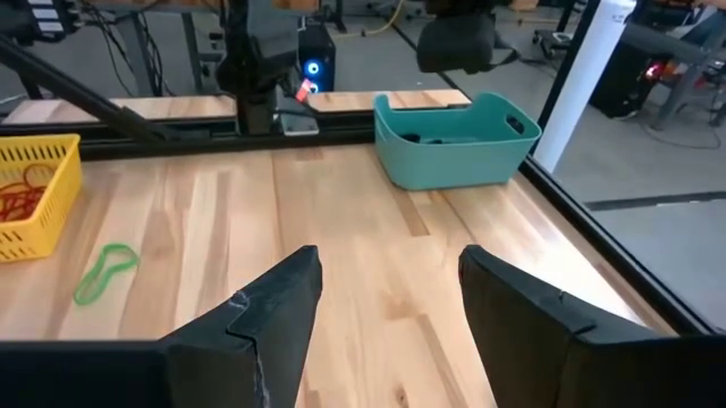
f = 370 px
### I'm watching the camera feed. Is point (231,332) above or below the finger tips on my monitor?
Below.

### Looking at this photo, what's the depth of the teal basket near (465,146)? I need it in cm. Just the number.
43.4

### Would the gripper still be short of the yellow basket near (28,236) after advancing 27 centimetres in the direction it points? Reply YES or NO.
NO.

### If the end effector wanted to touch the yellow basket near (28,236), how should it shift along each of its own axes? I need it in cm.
30.5 to the left; 8.8 down; 19.7 forward

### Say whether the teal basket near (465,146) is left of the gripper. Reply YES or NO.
NO.

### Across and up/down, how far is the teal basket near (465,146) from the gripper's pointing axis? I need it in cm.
11.2 to the right; 3.7 down

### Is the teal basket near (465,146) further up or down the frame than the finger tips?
Up.

